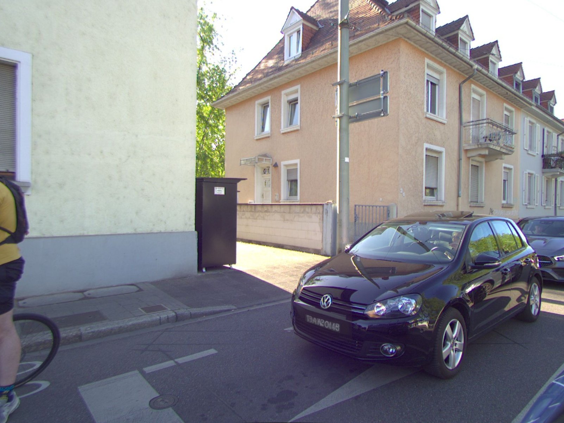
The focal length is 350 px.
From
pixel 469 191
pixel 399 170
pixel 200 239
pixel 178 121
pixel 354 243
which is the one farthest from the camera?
pixel 469 191

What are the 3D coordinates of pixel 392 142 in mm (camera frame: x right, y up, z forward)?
(3897, 2350, 12304)

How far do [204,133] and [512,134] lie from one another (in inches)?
877

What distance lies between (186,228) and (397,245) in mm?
4126

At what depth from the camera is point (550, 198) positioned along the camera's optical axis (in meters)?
25.0

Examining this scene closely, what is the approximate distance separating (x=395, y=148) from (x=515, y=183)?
38.6 ft

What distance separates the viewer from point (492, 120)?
1729 centimetres

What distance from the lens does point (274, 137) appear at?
1734cm

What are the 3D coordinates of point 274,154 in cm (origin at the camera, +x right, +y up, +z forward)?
(-40, 271, 1739)

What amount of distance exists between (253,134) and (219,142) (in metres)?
12.4

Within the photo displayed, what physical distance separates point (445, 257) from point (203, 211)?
4.74 meters

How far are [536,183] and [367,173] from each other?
1596cm

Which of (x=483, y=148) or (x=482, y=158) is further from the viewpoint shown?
(x=482, y=158)

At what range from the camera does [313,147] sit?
15.2 metres

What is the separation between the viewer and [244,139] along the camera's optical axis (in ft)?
63.6

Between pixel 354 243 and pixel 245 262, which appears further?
pixel 245 262

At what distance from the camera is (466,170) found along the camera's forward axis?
15501 millimetres

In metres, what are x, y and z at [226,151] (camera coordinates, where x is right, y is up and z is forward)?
(-3.35, 3.43, 20.91)

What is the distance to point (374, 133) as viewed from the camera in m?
12.9

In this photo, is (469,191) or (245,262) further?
(469,191)

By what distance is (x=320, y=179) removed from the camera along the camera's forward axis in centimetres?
1499

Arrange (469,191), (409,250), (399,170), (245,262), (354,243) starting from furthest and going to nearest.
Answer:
(469,191), (399,170), (245,262), (409,250), (354,243)

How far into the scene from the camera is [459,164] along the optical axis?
1505 centimetres
